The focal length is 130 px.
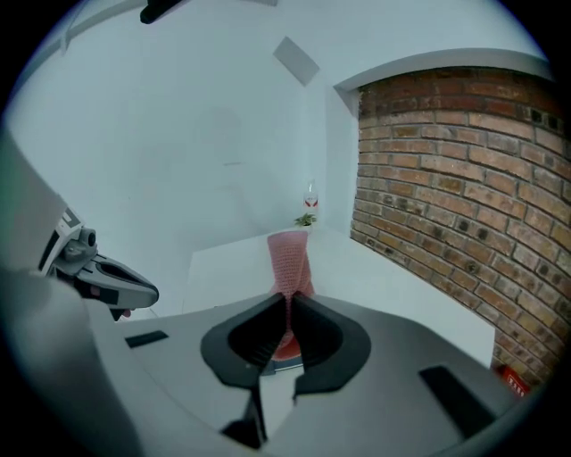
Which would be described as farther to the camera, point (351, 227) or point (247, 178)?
point (351, 227)

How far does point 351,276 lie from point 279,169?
523 mm

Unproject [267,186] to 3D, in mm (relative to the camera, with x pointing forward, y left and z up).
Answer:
(602, 102, 175)

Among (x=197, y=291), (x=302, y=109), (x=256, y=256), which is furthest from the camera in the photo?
(x=302, y=109)

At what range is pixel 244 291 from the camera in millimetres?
304

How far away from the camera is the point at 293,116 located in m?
0.539

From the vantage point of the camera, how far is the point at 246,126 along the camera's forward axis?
1.571 ft

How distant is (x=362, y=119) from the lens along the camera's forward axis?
507 mm

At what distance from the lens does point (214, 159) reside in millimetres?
474

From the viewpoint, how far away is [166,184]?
411 mm

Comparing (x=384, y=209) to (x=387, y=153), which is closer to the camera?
(x=387, y=153)

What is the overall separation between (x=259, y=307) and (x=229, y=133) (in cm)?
61.5

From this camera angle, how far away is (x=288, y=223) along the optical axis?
2.338 ft

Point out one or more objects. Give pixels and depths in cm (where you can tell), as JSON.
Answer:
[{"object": "brick wall", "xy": [447, 178]}, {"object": "sprig", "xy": [306, 217], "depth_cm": 53.9}]

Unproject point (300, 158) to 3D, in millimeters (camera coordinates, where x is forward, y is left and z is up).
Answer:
(623, -52, 327)

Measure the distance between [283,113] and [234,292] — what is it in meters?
0.718

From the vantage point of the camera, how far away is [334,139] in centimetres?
52.9

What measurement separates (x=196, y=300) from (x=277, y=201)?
51.2 cm
